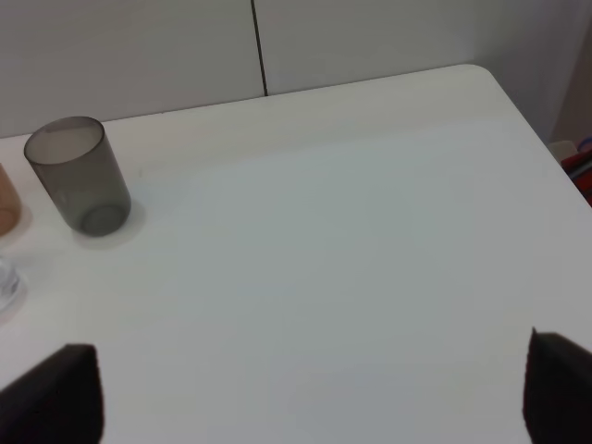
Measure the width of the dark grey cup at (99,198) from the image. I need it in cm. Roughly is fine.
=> approximately 6 cm
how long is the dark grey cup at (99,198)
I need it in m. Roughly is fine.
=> approximately 0.11 m
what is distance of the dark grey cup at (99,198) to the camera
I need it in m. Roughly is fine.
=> approximately 0.51 m
